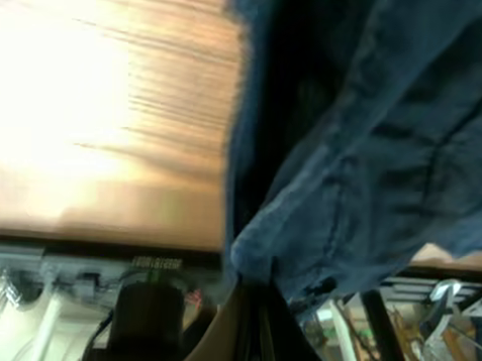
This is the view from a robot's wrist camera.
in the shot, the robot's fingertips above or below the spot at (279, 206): Below
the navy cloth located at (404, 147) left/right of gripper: Right
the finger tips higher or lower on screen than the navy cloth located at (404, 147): Lower
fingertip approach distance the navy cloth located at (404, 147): 18.0 cm
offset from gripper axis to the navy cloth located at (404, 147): 11.9 cm to the right, then 2.1 cm down
